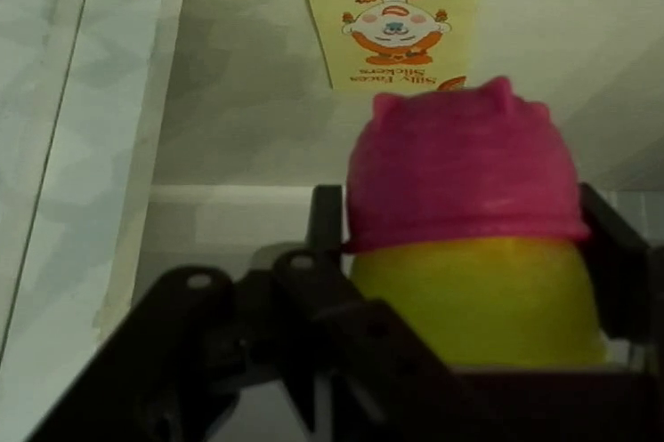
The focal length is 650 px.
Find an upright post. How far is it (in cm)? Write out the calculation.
Position in the image: (118, 28)
Edge pixels: (57, 117), (157, 139)
Size in the image = sqrt((157 - 57)**2 + (139 - 117)**2) = 102 px
Actual size ~ 5.1 cm
Depth = focal length * actual size / size in the image = 650 * 5.1 / 102 = 32.5 cm
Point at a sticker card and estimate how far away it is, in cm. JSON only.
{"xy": [393, 28], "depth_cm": 43.1}
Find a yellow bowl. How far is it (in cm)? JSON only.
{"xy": [485, 300], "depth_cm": 12.7}
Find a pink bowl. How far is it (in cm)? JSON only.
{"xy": [465, 171], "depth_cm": 14.0}
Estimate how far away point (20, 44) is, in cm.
33.4
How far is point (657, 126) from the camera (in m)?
0.56
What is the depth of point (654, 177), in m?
0.67
